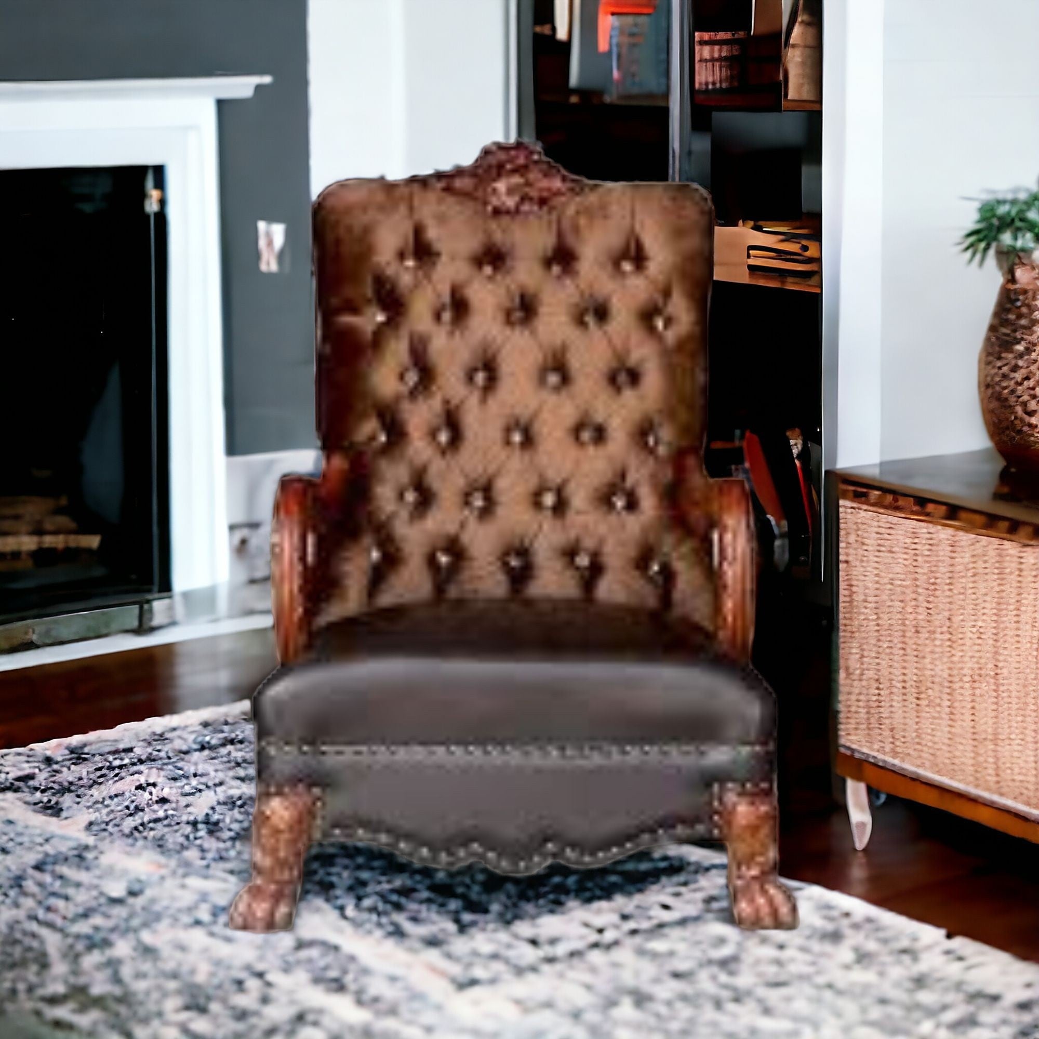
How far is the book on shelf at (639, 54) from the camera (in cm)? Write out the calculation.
Edge pixels: (658, 0), (657, 96)
Real size ~ 24.4 cm
Size in pixels = sqrt((658 - 657)**2 + (96 - 0)**2) = 96 px
Focal length ~ 1700 px
Distance from the camera = focal length * real size / size in pixels = 1700 * 24.4 / 96 = 432.1 cm
